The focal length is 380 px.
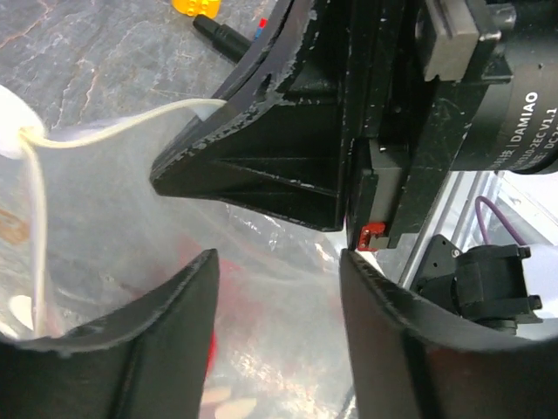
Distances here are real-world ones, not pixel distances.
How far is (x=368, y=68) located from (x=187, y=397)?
0.095 m

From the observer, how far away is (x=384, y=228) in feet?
0.412

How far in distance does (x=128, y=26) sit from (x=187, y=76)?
0.304 feet

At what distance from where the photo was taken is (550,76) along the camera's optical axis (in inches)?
3.52

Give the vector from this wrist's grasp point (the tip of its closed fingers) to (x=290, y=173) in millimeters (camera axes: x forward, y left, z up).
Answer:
(-16, -4, 32)

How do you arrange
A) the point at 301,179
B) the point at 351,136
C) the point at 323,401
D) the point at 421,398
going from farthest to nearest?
the point at 323,401, the point at 301,179, the point at 351,136, the point at 421,398

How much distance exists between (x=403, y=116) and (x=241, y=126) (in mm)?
48

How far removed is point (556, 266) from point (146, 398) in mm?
377

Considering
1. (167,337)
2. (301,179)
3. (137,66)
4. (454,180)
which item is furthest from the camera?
(454,180)

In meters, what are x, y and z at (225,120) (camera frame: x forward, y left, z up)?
(0.120, 0.017, 0.028)

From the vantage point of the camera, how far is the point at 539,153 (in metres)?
0.103

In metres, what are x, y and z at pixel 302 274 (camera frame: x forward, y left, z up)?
(0.433, -0.028, -0.075)

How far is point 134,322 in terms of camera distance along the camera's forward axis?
3.11 inches

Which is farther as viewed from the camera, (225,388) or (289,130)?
(225,388)

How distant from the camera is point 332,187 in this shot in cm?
13.0

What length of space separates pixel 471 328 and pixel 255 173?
8.5cm

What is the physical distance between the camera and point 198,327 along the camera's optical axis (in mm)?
113

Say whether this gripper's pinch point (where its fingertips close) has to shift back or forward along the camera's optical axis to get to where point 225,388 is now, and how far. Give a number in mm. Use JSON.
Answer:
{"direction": "forward", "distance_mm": 211}

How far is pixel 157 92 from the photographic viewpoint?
0.448 meters

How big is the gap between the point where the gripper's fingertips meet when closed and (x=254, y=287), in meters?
0.267

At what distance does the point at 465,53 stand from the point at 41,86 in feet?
1.476

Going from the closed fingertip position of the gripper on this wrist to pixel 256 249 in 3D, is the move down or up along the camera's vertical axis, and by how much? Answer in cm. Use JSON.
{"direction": "down", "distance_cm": 2.5}

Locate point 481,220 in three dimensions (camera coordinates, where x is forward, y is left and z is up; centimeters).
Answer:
(56.2, -30.6, -1.7)

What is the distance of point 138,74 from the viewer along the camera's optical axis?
0.447 metres

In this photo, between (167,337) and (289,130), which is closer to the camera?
(167,337)

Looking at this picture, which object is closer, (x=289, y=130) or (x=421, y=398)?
(x=421, y=398)

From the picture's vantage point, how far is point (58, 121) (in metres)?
0.392
